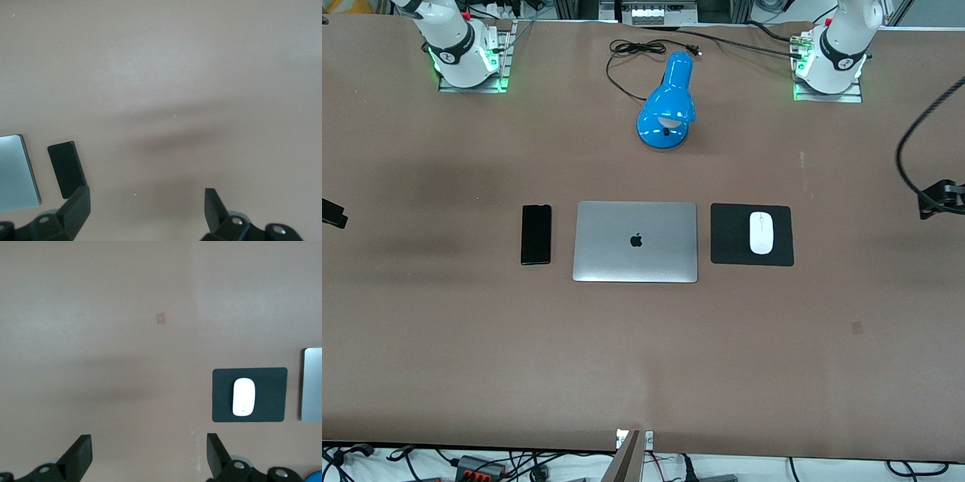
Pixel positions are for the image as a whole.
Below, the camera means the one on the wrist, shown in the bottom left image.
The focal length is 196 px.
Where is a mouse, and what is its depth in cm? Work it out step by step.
Pixel: (244, 396)
Edges: (242, 415), (245, 377)
Span in pixels = sqrt((245 - 242)^2 + (415 - 377)^2) = 38 px
True span: about 11.2 cm
Distance from the camera = focal length * true span / span in pixels = 196 * 11.2 / 38 = 57.8 cm
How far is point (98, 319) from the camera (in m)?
0.547
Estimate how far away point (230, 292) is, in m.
0.511
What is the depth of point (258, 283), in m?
0.503
